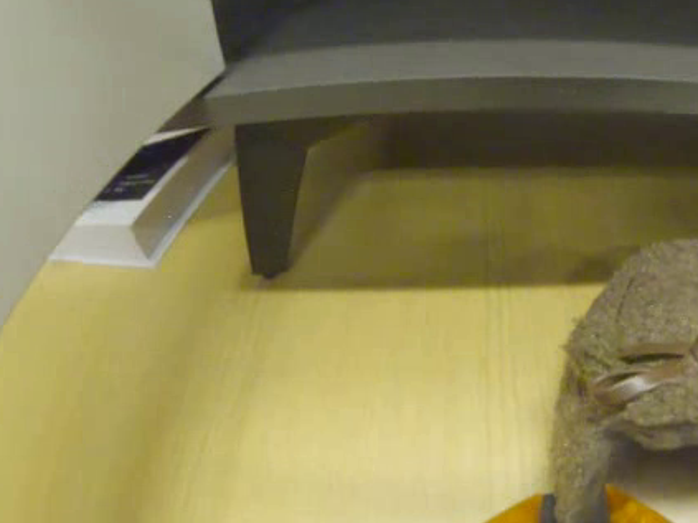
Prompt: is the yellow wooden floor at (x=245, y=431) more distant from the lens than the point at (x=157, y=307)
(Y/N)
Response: N

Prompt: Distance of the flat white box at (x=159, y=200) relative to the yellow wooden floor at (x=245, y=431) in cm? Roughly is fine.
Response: 16 centimeters

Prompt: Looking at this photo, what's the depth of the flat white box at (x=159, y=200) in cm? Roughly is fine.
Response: 29 centimeters

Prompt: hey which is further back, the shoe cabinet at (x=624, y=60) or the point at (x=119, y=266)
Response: the point at (x=119, y=266)

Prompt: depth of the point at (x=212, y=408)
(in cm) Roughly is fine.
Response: 21 centimeters

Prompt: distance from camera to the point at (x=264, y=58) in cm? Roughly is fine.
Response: 19 centimeters

